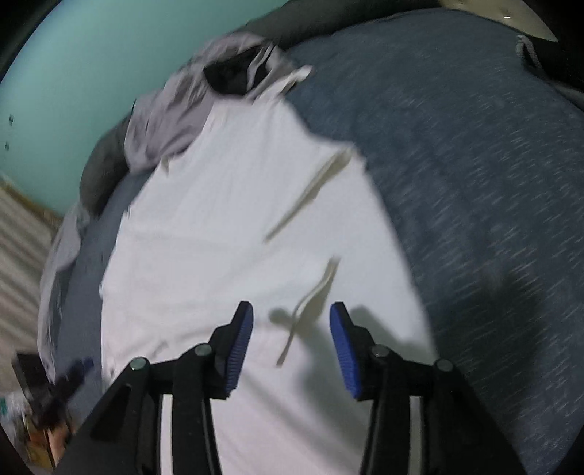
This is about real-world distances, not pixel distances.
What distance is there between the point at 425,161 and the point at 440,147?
0.073 feet

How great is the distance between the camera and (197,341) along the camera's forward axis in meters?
0.178

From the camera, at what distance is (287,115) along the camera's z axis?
253 mm

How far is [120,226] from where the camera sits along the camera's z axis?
42.8 centimetres

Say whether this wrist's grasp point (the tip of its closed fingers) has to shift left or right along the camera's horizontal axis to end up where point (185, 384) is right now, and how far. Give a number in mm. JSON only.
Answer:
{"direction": "left", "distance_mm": 35}

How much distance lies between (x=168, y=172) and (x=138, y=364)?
0.439m

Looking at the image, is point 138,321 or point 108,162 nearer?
point 138,321

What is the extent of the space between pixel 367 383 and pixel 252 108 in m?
0.402

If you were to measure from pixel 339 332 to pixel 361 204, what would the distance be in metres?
0.098

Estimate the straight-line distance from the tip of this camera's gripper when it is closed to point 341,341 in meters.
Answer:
0.042

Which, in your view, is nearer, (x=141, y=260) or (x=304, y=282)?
(x=304, y=282)

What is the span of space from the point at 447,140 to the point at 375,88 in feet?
0.457

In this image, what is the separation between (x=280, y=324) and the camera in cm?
14.9

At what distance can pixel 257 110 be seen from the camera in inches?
12.42

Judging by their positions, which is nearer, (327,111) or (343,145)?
(343,145)

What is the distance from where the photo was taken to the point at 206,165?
0.309 meters

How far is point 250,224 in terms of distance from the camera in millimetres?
203

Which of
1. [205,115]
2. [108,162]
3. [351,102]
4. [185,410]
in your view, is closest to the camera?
[185,410]

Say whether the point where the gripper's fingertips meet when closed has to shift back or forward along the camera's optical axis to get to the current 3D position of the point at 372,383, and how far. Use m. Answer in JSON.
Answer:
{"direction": "back", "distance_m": 0.065}

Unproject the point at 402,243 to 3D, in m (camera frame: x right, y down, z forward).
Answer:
(0.071, -0.005, 0.132)

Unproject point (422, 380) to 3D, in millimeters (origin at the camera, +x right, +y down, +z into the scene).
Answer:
(48, 48, 62)

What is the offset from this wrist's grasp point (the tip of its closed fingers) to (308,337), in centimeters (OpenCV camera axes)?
(1.0, 1.8, 0.7)

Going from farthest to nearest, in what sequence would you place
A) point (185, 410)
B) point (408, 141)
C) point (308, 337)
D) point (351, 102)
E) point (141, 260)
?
point (141, 260) > point (351, 102) > point (408, 141) > point (308, 337) > point (185, 410)

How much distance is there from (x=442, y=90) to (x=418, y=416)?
0.305m

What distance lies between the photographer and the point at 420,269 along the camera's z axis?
12.0cm

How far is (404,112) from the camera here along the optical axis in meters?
0.177

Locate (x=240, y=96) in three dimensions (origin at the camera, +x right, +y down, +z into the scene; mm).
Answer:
(-101, -309, 362)
